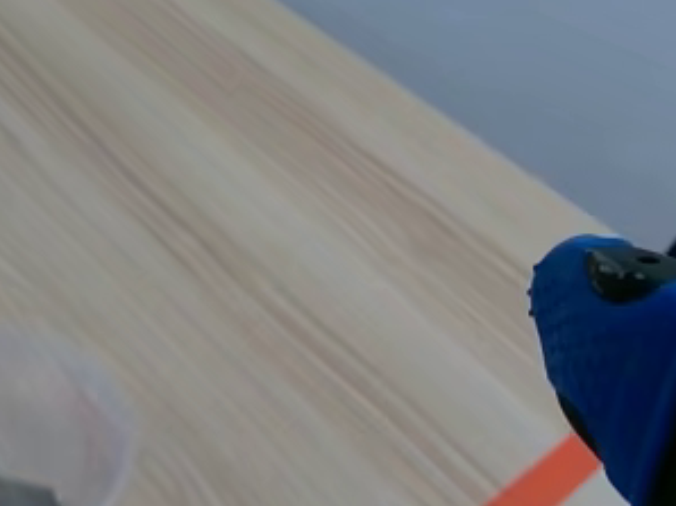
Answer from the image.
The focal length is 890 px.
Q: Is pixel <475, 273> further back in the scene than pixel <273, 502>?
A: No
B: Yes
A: B: Yes
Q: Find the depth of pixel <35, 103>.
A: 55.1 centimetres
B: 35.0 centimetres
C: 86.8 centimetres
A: A: 55.1 centimetres
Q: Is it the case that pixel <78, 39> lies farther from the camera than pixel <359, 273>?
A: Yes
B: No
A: A: Yes
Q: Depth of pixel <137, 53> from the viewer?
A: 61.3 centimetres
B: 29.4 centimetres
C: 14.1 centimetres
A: A: 61.3 centimetres
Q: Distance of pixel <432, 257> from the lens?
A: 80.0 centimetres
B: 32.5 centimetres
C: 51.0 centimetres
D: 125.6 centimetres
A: C: 51.0 centimetres
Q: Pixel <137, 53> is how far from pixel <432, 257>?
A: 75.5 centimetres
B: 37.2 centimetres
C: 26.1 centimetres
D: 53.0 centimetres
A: C: 26.1 centimetres
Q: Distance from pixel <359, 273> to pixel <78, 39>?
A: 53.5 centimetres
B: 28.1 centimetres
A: B: 28.1 centimetres
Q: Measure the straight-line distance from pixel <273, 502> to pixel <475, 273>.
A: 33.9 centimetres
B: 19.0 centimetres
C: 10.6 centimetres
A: B: 19.0 centimetres
